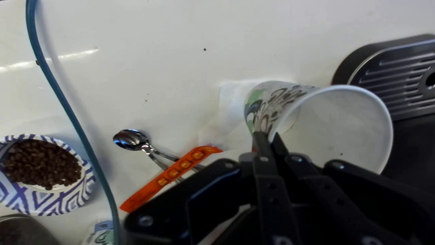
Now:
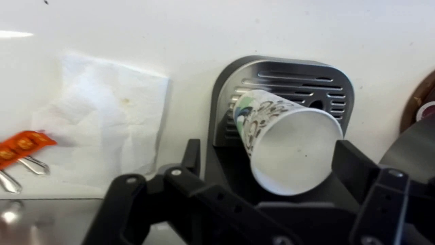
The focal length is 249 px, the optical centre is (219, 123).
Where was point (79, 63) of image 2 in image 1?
[228, 88]
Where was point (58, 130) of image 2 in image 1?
[216, 141]
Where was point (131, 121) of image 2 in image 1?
hidden
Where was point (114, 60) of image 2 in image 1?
[252, 79]
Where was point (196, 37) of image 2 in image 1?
[316, 43]
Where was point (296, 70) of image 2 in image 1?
[415, 50]
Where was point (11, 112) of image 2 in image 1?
[183, 134]
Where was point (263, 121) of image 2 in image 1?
moved
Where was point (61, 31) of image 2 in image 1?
[214, 67]
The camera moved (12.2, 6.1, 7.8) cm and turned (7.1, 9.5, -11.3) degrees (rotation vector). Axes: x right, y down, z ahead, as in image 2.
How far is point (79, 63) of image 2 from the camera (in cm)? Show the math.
Same point in image 1: (228, 88)
Lens distortion: small
Corrected for the turn = (228, 88) rotated by (-7.1, -9.5, 11.3) degrees = (191, 117)
Disparity in x = 191 − 79 = 112 px
Pixels from centre = 191 − 219 = -28 px
Depth = (focal length × move right − pixels from centre × move ahead) / disparity = (249 × 12.2 − (-28) × 7.8) / 112 = (3037.8 − (-218.4)) / 112 = 3256.2 / 112 = 29.1 cm
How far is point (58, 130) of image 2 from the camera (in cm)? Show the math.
Same point in image 1: (216, 141)
Lens distortion: small
Corrected for the turn = (216, 141) rotated by (-7.1, -9.5, 11.3) degrees = (167, 168)
Disparity in x = 167 − 58 = 109 px
Pixels from centre = 167 − 219 = -52 px
Depth = (focal length × move right − pixels from centre × move ahead) / disparity = (249 × 12.2 − (-52) × 7.8) / 109 = (3037.8 − (-405.6)) / 109 = 3443.4 / 109 = 31.6 cm
